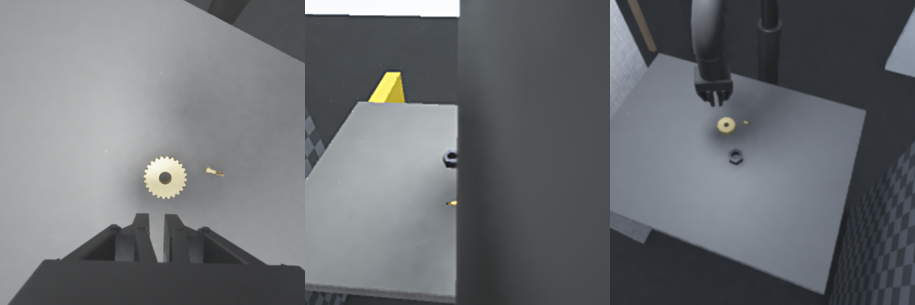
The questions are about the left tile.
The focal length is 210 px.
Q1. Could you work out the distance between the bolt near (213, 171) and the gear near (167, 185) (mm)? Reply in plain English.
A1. A straight line from the bolt near (213, 171) to the gear near (167, 185) would be 62 millimeters long.

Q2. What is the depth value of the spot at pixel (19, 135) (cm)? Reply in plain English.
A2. Along the camera's viewing axis, the spot at pixel (19, 135) is 27.4 centimeters out.

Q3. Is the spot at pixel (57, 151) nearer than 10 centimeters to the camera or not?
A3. No.

